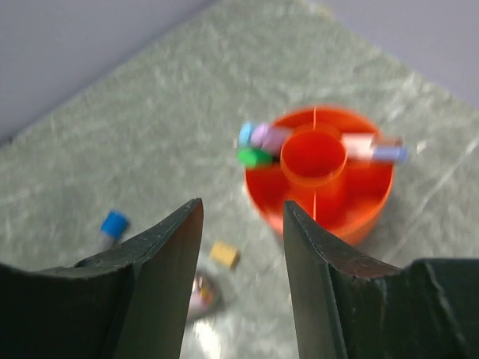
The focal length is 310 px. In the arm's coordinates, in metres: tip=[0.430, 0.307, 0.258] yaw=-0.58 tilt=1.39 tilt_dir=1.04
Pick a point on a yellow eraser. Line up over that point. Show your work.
Yellow eraser: at (226, 254)
Where the gripper would land: (299, 285)
Offset right in the picture ≈ -0.087 m
Offset up in the picture ≈ 0.036 m
Picture right, in the arm's axes = (cos(yaw), sin(yaw)) = (cos(-0.58), sin(-0.58)) = (0.836, -0.548)
Picture up, in the arm's axes = (-sin(yaw), cos(yaw)) = (0.548, 0.836)
Move = offset right × picture right + offset up × picture up = -0.087 × (0.836, -0.548) + 0.036 × (0.548, 0.836) = (-0.053, 0.078) m
New position = tip + move = (0.430, 0.307) + (-0.053, 0.078) = (0.377, 0.385) m
Length of the move = √((-0.053)² + 0.078²) = 0.094 m
Lined up before moving (within 0.02 m)? 0.094 ≥ 0.02, so no
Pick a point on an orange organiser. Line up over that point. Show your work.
Orange organiser: at (342, 191)
Where the gripper would land: (299, 285)
Offset right in the picture ≈ 0.057 m
Offset up in the picture ≈ 0.084 m
Picture right, in the arm's axes = (cos(yaw), sin(yaw)) = (cos(-0.58), sin(-0.58)) = (0.836, -0.548)
Picture up, in the arm's axes = (-sin(yaw), cos(yaw)) = (0.548, 0.836)
Move = offset right × picture right + offset up × picture up = 0.057 × (0.836, -0.548) + 0.084 × (0.548, 0.836) = (0.094, 0.039) m
New position = tip + move = (0.430, 0.307) + (0.094, 0.039) = (0.524, 0.346) m
Length of the move = √(0.094² + 0.039²) = 0.102 m
Lined up before moving (within 0.02 m)? 0.102 ≥ 0.02, so no
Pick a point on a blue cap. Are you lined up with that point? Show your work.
Blue cap: at (115, 224)
Where the gripper would land: (299, 285)
Offset right in the picture ≈ -0.247 m
Offset up in the picture ≈ 0.083 m
Picture right, in the arm's axes = (cos(yaw), sin(yaw)) = (cos(-0.58), sin(-0.58)) = (0.836, -0.548)
Picture up, in the arm's axes = (-sin(yaw), cos(yaw)) = (0.548, 0.836)
Move = offset right × picture right + offset up × picture up = -0.247 × (0.836, -0.548) + 0.083 × (0.548, 0.836) = (-0.161, 0.205) m
New position = tip + move = (0.430, 0.307) + (-0.161, 0.205) = (0.269, 0.512) m
Length of the move = √((-0.161)² + 0.205²) = 0.261 m
Lined up (within 0.02 m)? 0.261 ≥ 0.02, so no
